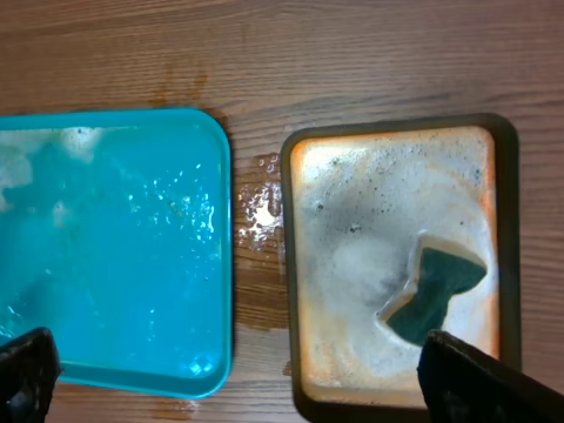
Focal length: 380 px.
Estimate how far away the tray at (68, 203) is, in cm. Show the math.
True span ≈ 30.5 cm
Edges: (66, 114), (70, 381)
Span in pixels = √((70 − 66)² + (381 − 114)²) = 267 px
Depth = focal length × true span ÷ span in pixels = 380 × 30.5 ÷ 267 = 43.4 cm
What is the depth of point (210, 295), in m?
0.401
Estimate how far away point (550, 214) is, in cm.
32.2
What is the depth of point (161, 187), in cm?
40.4
